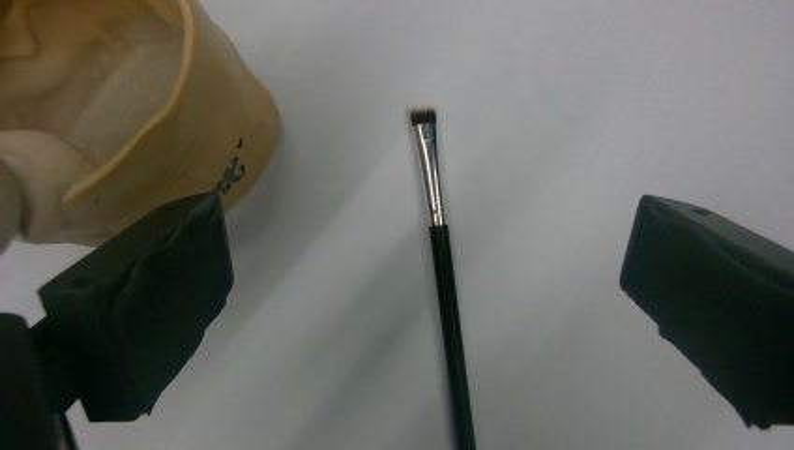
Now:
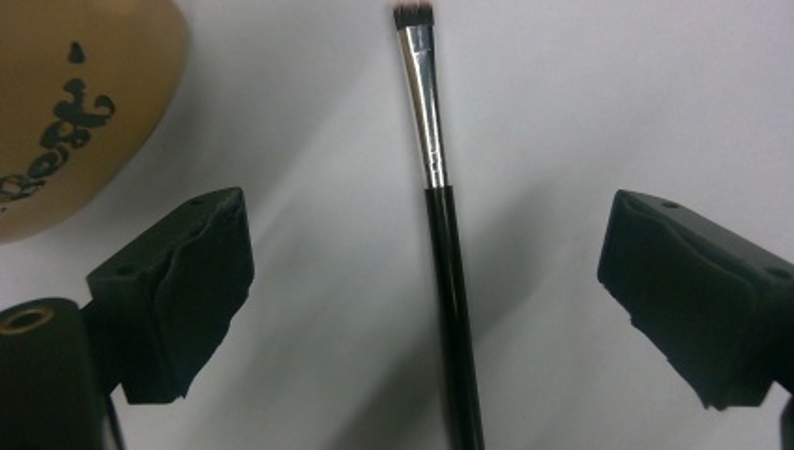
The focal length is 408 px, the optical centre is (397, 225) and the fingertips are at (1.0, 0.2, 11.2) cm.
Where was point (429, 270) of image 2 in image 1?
[432, 285]
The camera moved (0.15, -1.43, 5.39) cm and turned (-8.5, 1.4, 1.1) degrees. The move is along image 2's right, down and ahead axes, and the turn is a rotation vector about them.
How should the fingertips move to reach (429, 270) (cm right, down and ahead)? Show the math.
In image 1: (432, 285)
Lens distortion: small
Corrected for the turn = (432, 285) rotated by (8.5, -1.4, -1.1) degrees = (422, 223)
Disparity in y = 223 - 270 = -47 px
Pixels from centre = 223 - 225 = -2 px
Depth = (focal length * move down - pixels from centre * move ahead) / disparity = (408 * (-1.43) - (-2) * 5.39) / (-47) = (-583.44 - (-10.78)) / (-47) = -572.66 / (-47) = 12.2 cm
Right of the camera = (x - centre x) * depth / focal length = (429 - 397) * 12.2 / 408 = 1.0 cm
Down from the camera = (y - centre y) * depth / focal length = (270 - 225) * 12.2 / 408 = 1.3 cm
Offset = (right, down, depth) - fingertips = (1.0, 1.3, 12.2) - (1.0, 0.2, 11.2) = (0.0, 1.1, 1.0) cm
Would the fingertips close on that exact spot? maybe
